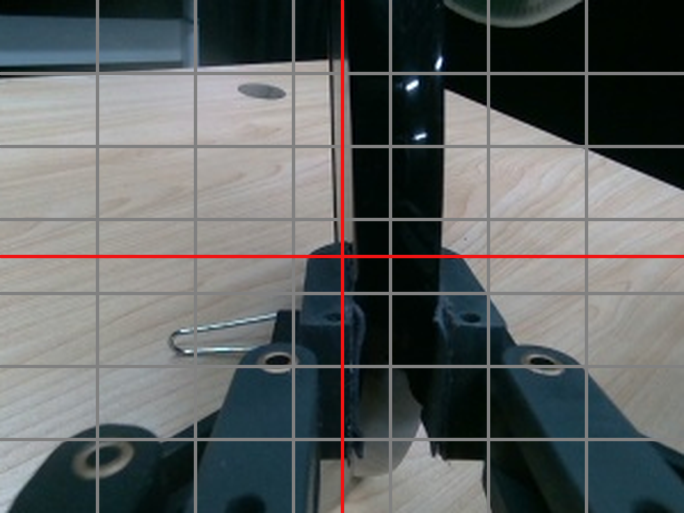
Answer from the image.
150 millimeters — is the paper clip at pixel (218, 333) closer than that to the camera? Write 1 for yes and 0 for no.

0

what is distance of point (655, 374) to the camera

Maybe 255 millimeters.

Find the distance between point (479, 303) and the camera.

Approximately 85 millimeters.

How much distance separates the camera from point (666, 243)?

Maybe 382 millimeters.

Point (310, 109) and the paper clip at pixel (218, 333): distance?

My estimate is 327 millimeters.

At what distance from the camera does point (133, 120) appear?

Its depth is about 401 millimeters.

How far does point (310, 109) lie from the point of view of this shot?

I'd say 496 millimeters.

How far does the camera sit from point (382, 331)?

It's 85 millimeters away.

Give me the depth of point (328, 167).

Roughly 389 millimeters from the viewpoint.

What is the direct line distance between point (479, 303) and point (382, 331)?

About 17 millimeters apart.

